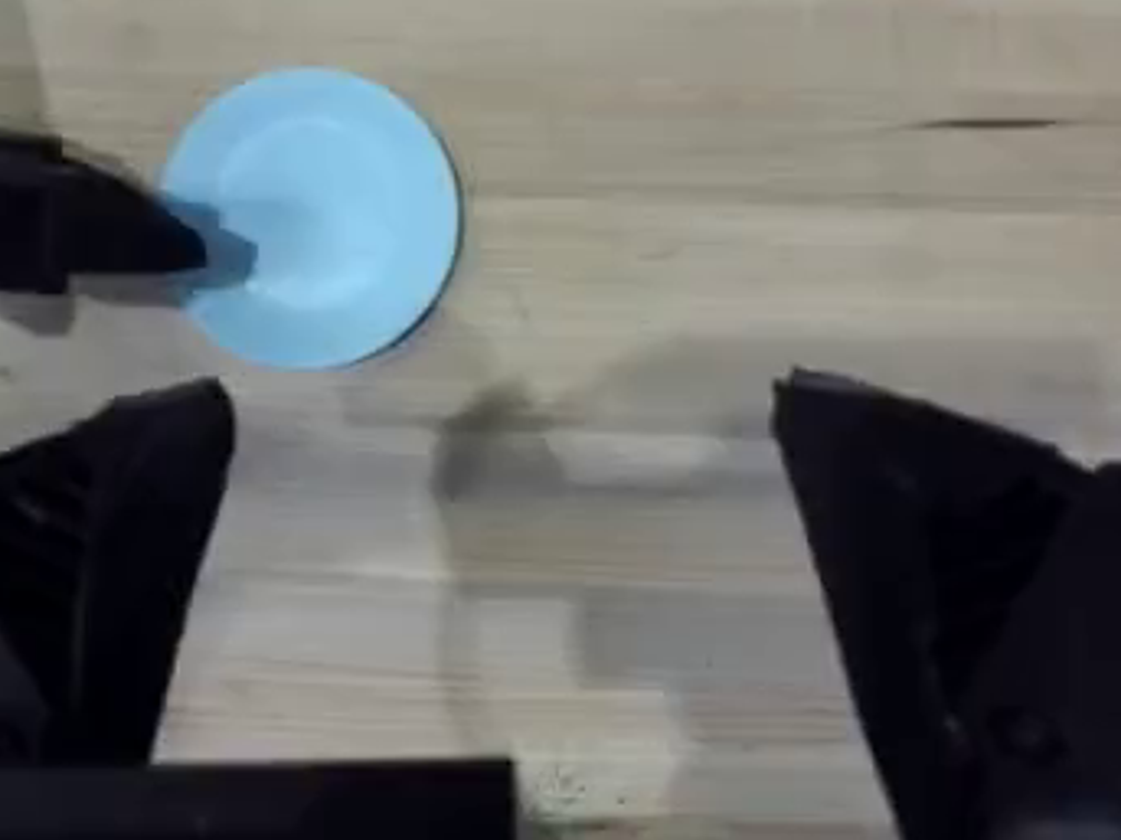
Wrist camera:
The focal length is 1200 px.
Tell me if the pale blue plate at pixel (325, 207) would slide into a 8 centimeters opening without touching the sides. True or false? False
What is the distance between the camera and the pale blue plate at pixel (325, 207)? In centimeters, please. 45.2 centimeters
